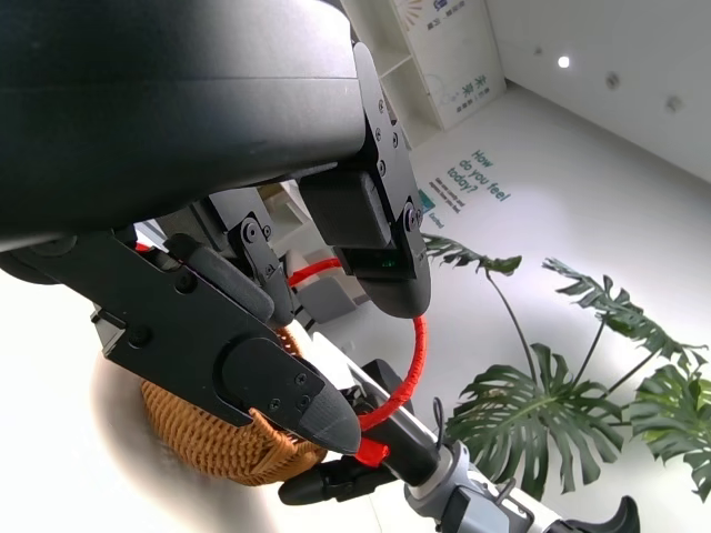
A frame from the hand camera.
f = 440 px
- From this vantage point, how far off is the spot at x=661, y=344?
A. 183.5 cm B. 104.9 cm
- A. 183.5 cm
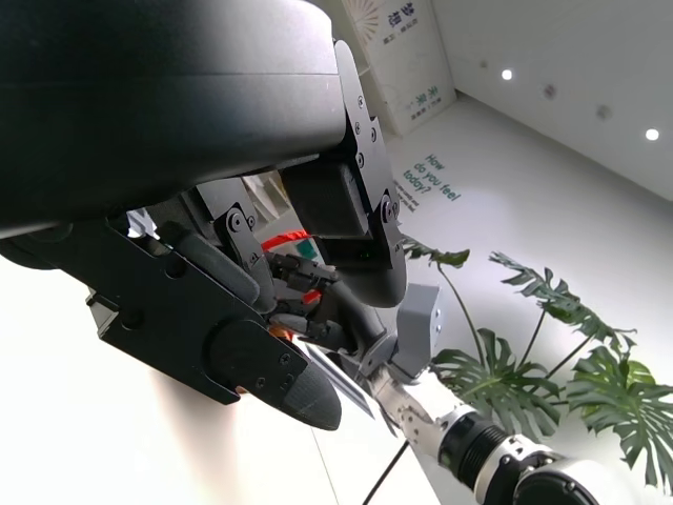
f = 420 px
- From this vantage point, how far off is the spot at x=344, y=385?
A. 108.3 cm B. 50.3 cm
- A. 108.3 cm
